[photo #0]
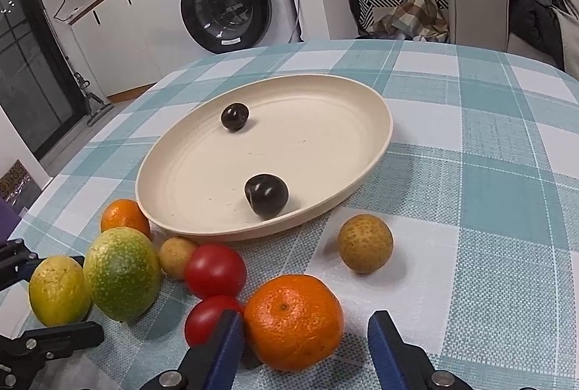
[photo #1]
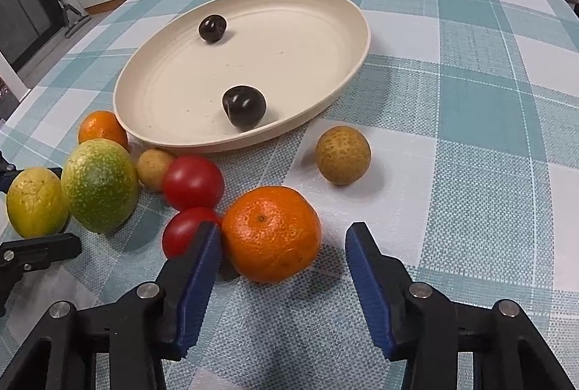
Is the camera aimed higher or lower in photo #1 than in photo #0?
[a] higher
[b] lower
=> b
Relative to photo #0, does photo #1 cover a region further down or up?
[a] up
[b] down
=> b
